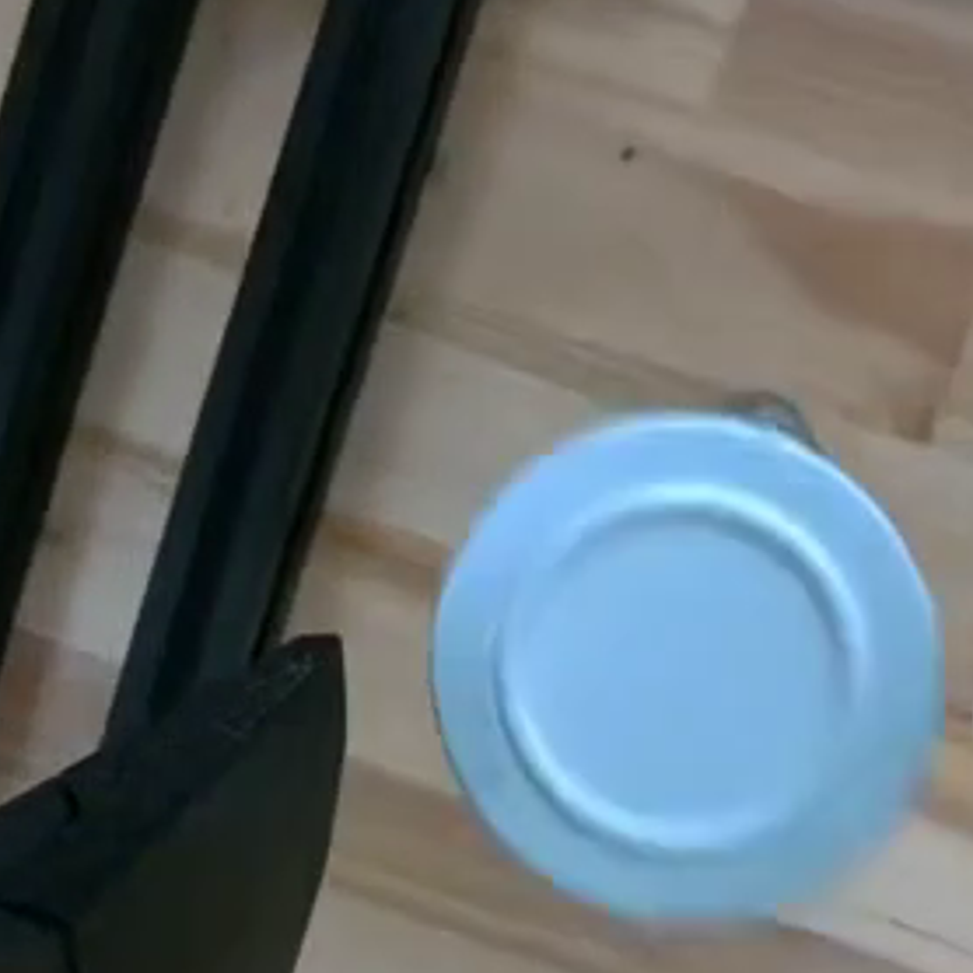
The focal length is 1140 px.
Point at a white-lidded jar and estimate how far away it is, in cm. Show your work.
Pixel: (684, 670)
Opposite edges: (432, 661), (943, 661)
Span in the image = 943 - 432 = 511 px
Actual span ≈ 4.4 cm
Distance from the camera = focal length · actual span / span in the image = 1140 · 4.4 / 511 = 9.8 cm
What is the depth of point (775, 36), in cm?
20.1
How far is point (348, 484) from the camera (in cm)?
21.4
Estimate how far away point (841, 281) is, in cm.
19.9
